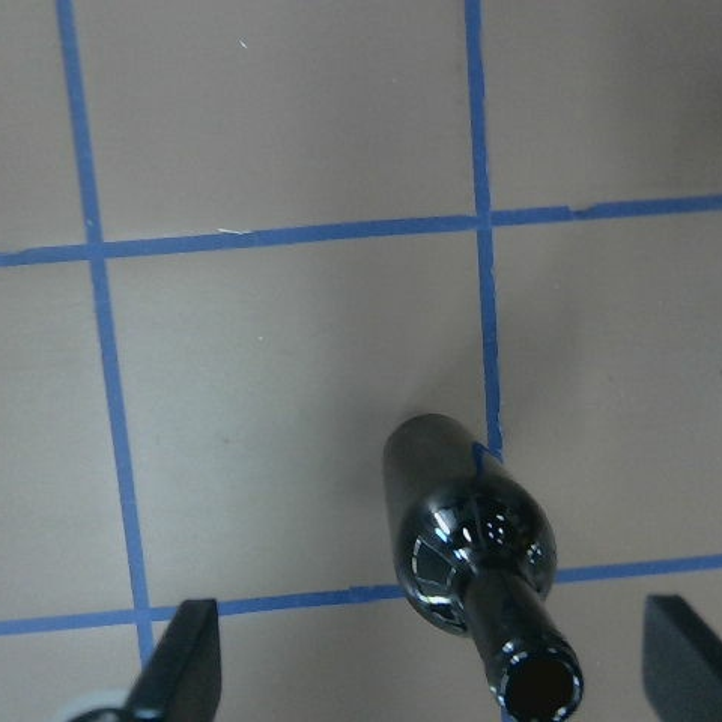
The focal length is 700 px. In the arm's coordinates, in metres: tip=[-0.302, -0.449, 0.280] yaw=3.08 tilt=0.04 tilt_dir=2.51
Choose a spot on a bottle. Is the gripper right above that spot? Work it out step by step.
Bottle: pixel (474, 545)
Where the gripper would land: (375, 395)
Offset right in the picture: about 0.033 m
Offset up in the picture: about -0.032 m
Picture right, in the arm's axes = (cos(yaw), sin(yaw)) = (cos(3.08), sin(3.08)) = (-0.998, 0.062)
Picture up, in the arm's axes = (-sin(yaw), cos(yaw)) = (-0.062, -0.998)
Move = offset right * picture right + offset up * picture up = 0.033 * (-0.998, 0.062) + (-0.032) * (-0.062, -0.998) = (-0.031, 0.034) m
Target = tip + move = (-0.302, -0.449) + (-0.031, 0.034) = (-0.333, -0.415) m
Distance to move = sqrt((-0.031)^2 + 0.034^2) = 0.046 m
Lined up (within 0.02 m)? 0.046 >= 0.02, so no
